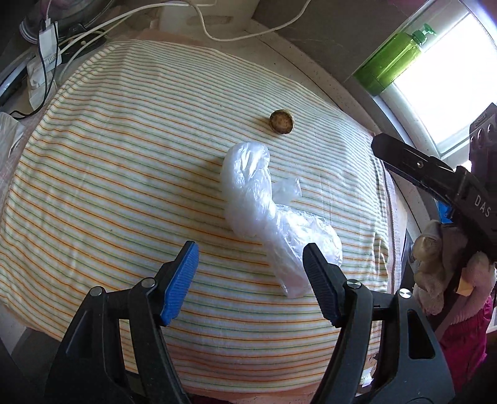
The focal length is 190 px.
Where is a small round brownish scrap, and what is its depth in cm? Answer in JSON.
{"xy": [281, 121], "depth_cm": 23.4}
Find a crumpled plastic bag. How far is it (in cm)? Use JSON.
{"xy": [267, 204], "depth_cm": 15.5}
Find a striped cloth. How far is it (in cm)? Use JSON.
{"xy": [124, 173], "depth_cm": 15.3}
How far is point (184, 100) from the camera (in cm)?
20.7
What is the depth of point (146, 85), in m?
0.193
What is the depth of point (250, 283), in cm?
15.6
